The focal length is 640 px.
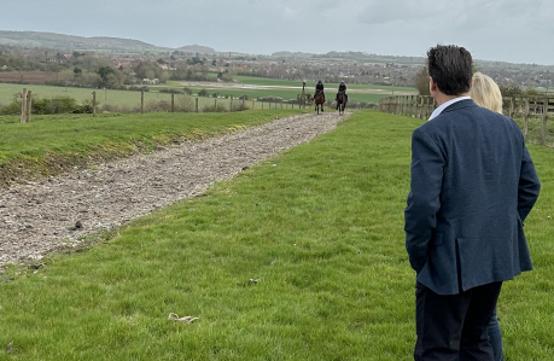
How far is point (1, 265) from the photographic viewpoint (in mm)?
8666

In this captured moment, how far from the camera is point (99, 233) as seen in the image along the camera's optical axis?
10532 mm

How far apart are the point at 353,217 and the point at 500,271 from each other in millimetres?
7723

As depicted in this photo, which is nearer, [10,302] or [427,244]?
[427,244]

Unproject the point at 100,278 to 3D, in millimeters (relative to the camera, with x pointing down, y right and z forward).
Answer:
(1130, -2044, 7826)

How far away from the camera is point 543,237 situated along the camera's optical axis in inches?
360

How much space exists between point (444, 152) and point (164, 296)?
4.36 meters

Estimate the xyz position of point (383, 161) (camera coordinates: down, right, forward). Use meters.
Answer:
(-0.56, 3.08, 18.48)

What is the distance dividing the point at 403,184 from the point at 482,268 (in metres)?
11.1

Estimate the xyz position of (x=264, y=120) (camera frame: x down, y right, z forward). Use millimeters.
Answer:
(-4495, -860, 47836)

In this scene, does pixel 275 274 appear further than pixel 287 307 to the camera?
Yes

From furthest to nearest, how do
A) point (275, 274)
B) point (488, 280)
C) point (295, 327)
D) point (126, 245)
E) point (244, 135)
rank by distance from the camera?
point (244, 135) > point (126, 245) > point (275, 274) > point (295, 327) > point (488, 280)

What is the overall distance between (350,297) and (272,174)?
32.8ft

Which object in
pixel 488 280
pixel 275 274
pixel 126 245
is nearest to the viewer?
pixel 488 280

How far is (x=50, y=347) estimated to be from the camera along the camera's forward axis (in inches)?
224

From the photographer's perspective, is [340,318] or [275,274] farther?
[275,274]

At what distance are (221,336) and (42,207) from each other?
8.24 m

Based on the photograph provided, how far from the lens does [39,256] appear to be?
9.11 m

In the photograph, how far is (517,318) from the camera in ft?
20.1

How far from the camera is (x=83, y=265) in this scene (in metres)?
8.38

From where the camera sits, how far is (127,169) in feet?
62.2

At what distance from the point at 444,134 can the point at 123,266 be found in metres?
5.66

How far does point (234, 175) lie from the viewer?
1746 cm
